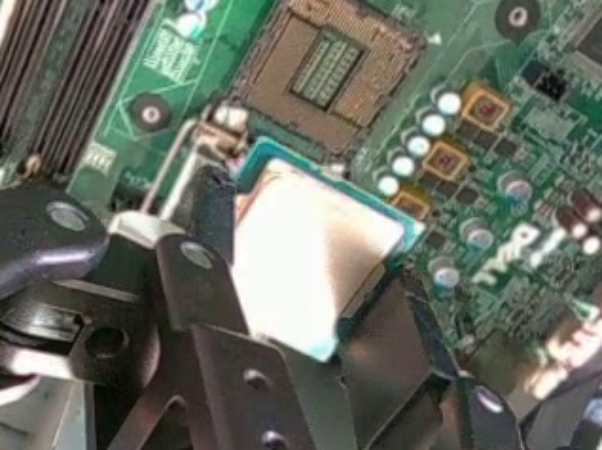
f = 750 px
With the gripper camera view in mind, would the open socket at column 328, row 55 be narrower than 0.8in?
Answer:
no
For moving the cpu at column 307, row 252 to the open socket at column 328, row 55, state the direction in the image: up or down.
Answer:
up
